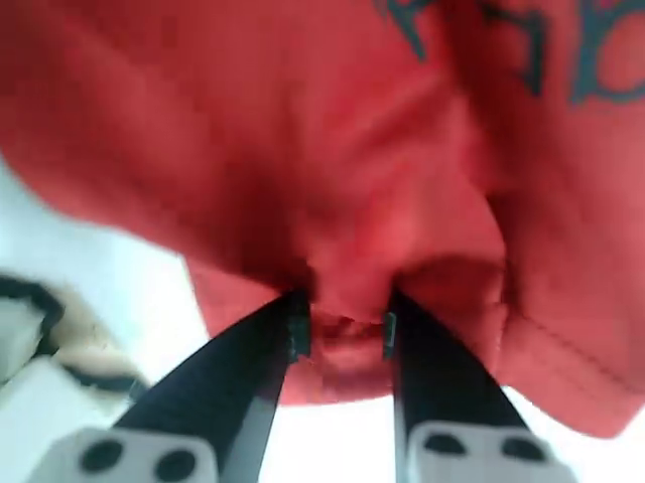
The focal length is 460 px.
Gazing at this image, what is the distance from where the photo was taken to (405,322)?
0.12 meters

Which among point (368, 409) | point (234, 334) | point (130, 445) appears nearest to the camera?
point (130, 445)

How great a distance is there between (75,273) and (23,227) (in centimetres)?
2.3

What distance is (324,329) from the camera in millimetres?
149

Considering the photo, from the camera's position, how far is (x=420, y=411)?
8.6 cm

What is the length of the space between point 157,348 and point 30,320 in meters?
0.05

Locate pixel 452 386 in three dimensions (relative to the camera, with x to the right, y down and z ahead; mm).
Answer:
(27, 31, 93)

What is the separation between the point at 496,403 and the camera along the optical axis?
8.8cm

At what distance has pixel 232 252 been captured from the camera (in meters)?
0.14

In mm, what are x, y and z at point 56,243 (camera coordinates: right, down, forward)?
(-91, 3, 161)

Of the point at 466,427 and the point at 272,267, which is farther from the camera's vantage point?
the point at 272,267

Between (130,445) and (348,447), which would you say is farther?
(348,447)

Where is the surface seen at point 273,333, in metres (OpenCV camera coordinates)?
(-0.011, 0.025, 0.114)

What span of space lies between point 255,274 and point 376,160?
5.1 centimetres

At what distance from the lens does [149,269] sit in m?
0.16

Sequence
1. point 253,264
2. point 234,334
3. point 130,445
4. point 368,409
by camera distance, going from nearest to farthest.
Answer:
point 130,445, point 234,334, point 253,264, point 368,409

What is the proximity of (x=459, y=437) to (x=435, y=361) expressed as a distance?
0.03 metres

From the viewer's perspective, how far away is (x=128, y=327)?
178 millimetres

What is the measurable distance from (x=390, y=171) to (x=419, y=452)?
70 mm

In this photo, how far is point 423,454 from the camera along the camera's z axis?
0.240ft

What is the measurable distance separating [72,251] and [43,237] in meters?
0.01

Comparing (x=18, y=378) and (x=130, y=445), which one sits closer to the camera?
(x=130, y=445)

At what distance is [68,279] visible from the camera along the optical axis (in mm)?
169
